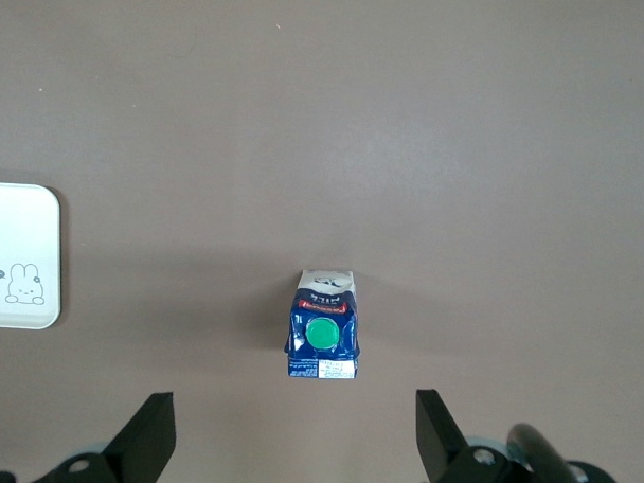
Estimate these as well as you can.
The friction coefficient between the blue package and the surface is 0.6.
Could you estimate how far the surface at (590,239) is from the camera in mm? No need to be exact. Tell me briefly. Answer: Close to 608 mm.
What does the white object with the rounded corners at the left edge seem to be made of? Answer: It seems to be made of smooth plastic.
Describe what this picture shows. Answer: A small blue and white package with a green circle on its front lies on a plain grey-brown surface, with a white object bearing a bunny drawing at the left edge and dark gripper fingers at the bottom.
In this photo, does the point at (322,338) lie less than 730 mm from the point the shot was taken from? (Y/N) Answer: Y.
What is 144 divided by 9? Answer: 16
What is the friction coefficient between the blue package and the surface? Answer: 0.6
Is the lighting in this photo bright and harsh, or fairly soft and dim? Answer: The lighting is fairly soft and dim, with gentle shadows on the surface.
